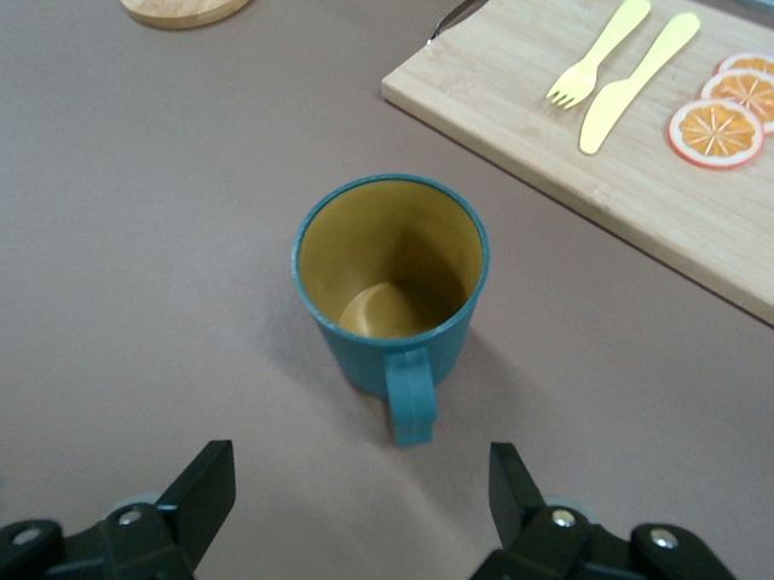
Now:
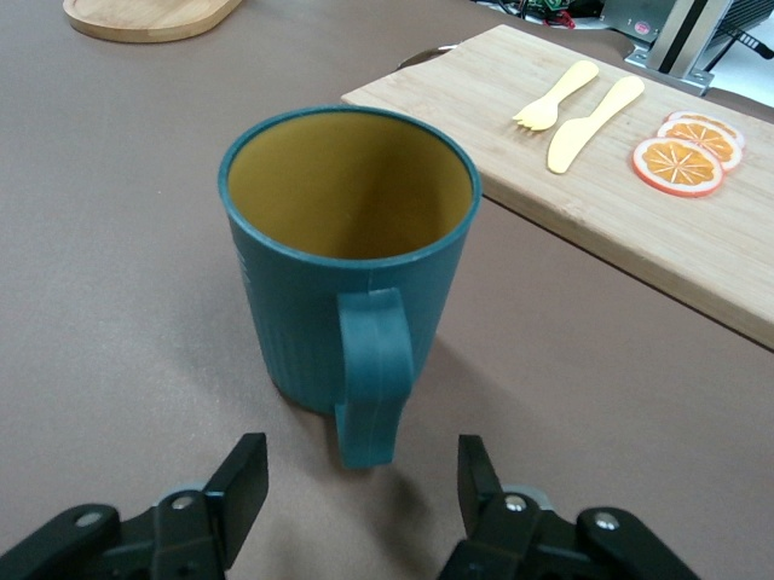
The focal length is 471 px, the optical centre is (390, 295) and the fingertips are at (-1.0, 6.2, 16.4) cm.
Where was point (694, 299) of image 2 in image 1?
[707, 280]
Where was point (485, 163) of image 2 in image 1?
[518, 149]
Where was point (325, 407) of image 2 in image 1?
[383, 394]
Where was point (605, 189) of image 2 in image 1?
[634, 167]
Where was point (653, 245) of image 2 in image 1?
[673, 231]
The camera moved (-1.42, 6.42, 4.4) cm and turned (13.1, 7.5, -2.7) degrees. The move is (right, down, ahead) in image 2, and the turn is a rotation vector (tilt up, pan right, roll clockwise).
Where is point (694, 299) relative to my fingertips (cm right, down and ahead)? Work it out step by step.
Same point in image 1: (707, 280)
Lens distortion: small
With the camera's turn undone = (707, 280) rotated by (-13.1, -7.5, 2.7) degrees = (628, 399)
Disparity in y = 399 - 299 = 100 px
Pixels from centre = 399 - 295 = 104 px
Depth = (focal length * move down - pixels from centre * move ahead) / disparity = (471 * 6.42 - 104 * 4.4) / 100 = (3023.82 - 457.6) / 100 = 2566.22 / 100 = 25.7 cm
Right of the camera ~ 16.8 cm
Down from the camera ~ 0.2 cm
Offset = (right, down, depth) - fingertips = (16.8, 0.2, 25.7) - (-1.0, 6.2, 16.4) = (17.8, -6.0, 9.3) cm
Is that point where the fingertips would close? no
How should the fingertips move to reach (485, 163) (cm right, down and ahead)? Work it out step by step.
Same point in image 1: (518, 149)
Lens distortion: small
With the camera's turn undone = (518, 149) rotated by (-13.1, -7.5, 2.7) degrees = (453, 268)
Disparity in y = 268 - 163 = 105 px
Pixels from centre = 268 - 295 = -27 px
Depth = (focal length * move down - pixels from centre * move ahead) / disparity = (471 * 6.42 - (-27) * 4.4) / 105 = (3023.82 - (-118.8)) / 105 = 3142.62 / 105 = 29.9 cm
Right of the camera = (x - centre x) * depth / focal length = (485 - 390) * 29.9 / 471 = 6.0 cm
Down from the camera = (y - centre y) * depth / focal length = (163 - 295) * 29.9 / 471 = -8.4 cm
Offset = (right, down, depth) - fingertips = (6.0, -8.4, 29.9) - (-1.0, 6.2, 16.4) = (7.0, -14.6, 13.5) cm
Is that point where the fingertips would close? no
